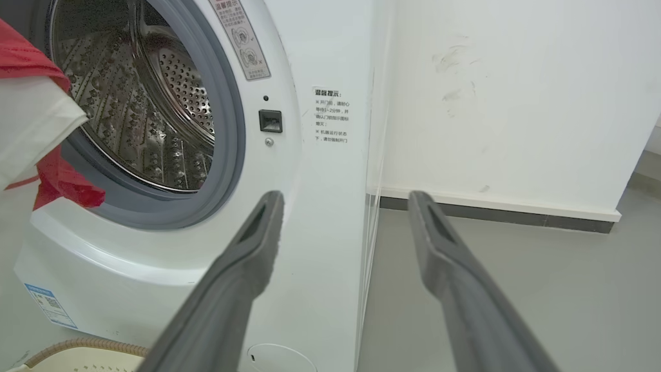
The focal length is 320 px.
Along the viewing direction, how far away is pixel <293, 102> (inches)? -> Looks like 11.6 in.
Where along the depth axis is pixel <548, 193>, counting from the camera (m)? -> 0.874 m.
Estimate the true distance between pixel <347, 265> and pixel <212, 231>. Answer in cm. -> It comes to 18.1 cm.
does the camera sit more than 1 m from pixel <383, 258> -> No.
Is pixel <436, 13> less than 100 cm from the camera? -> Yes.
